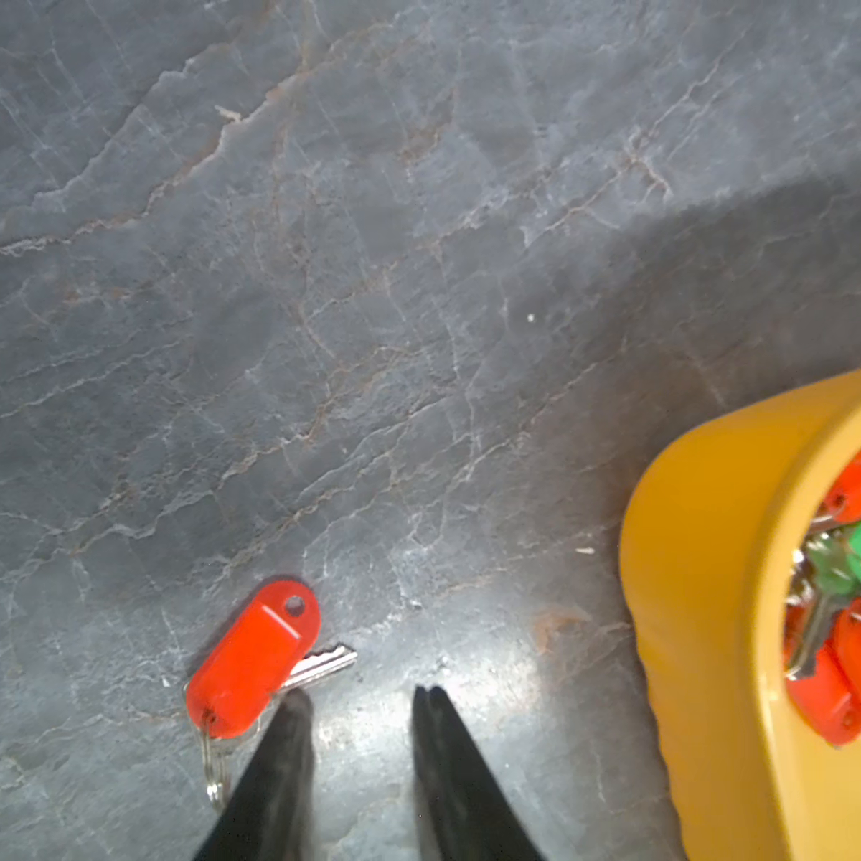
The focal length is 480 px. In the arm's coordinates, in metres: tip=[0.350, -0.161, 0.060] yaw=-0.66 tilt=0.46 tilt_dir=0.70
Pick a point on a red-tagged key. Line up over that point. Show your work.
Red-tagged key: at (273, 635)
Going straight down, the gripper lands at: (345, 605)
Gap right in the picture ≈ -0.021 m
Gap up in the picture ≈ -0.007 m
Picture right, in the arm's axes = (cos(yaw), sin(yaw)) = (cos(-0.66), sin(-0.66)) = (0.790, -0.613)
Picture up, in the arm's axes = (-sin(yaw), cos(yaw)) = (0.613, 0.790)
Move = gap right × picture right + gap up × picture up = -0.021 × (0.790, -0.613) + (-0.007) × (0.613, 0.790) = (-0.021, 0.007) m
New position = tip + move = (0.350, -0.161) + (-0.021, 0.007) = (0.329, -0.154) m
Length of the move = √((-0.021)² + 0.007²) = 0.022 m
Already lined up (within 0.02 m)? 0.022 ≥ 0.02, so no
